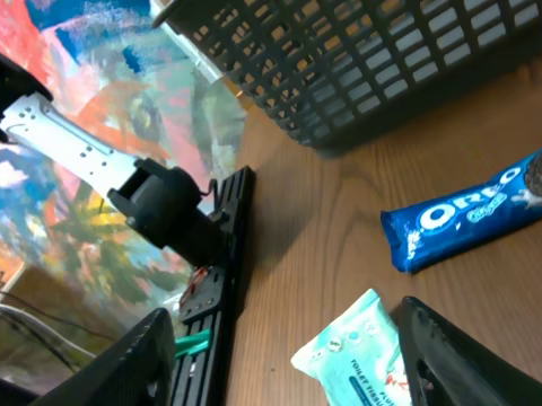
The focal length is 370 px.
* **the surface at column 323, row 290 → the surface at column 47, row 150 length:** 36.7cm
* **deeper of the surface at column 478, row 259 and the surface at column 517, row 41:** The surface at column 517, row 41
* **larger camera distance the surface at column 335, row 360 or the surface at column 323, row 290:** The surface at column 323, row 290
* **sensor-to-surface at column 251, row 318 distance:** 40.6cm
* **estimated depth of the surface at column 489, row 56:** 39.2cm
